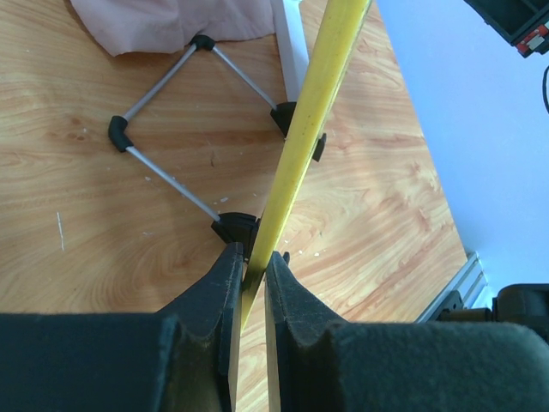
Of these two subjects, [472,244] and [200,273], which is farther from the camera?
[472,244]

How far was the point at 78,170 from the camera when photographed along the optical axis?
0.733 ft

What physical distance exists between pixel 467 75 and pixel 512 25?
515mm

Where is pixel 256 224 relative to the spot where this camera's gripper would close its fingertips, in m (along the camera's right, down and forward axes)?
(-0.005, -0.006, 0.138)

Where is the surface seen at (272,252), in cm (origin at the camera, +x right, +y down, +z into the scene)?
(-0.1, 1.5, 11.8)

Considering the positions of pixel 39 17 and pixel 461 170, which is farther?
pixel 461 170

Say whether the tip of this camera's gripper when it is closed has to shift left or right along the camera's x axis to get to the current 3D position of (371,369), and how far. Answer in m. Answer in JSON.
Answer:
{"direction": "right", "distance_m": 0.017}

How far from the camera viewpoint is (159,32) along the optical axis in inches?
11.33

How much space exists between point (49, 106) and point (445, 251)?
2.119 ft

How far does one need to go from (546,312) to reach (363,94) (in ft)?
1.250

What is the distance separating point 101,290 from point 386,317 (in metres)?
0.345

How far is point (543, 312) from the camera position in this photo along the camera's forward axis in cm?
45.9

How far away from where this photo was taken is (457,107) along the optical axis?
77.3cm

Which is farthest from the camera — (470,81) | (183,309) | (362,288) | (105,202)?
(470,81)

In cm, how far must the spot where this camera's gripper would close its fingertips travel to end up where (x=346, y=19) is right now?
9.6

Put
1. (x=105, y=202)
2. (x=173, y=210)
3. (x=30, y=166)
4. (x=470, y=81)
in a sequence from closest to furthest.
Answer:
(x=30, y=166) < (x=105, y=202) < (x=173, y=210) < (x=470, y=81)

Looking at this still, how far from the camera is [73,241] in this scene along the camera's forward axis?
0.210 meters

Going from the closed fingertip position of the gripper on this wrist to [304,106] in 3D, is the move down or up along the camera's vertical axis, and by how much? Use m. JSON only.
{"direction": "up", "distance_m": 0.043}

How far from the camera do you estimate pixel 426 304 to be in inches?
21.60

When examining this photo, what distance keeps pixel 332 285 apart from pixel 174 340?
14.42 inches

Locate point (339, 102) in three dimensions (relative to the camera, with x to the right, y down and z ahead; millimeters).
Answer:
(89, -143, 517)

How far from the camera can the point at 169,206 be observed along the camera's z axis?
0.873 ft

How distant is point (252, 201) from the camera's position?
1.092 ft

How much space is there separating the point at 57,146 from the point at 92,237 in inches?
2.34

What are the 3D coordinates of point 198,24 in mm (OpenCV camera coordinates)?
(-69, -164, 332)

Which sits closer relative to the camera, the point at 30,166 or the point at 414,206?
the point at 30,166

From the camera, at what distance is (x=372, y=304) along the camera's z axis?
436 millimetres
